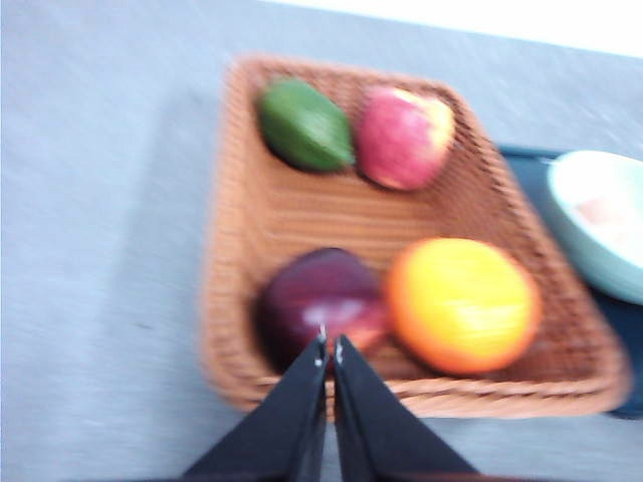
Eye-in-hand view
the orange vs the basket farther: basket
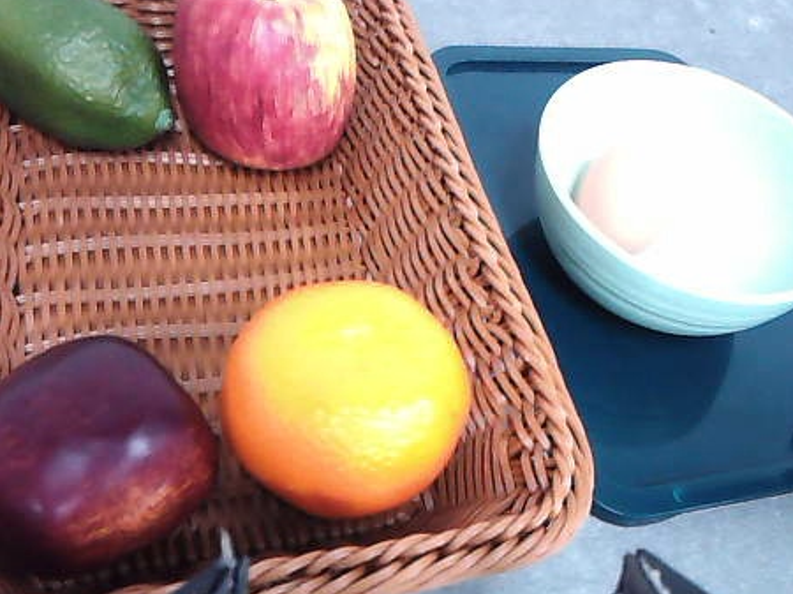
the orange vs the red apple seen at (265, 51) farther: red apple
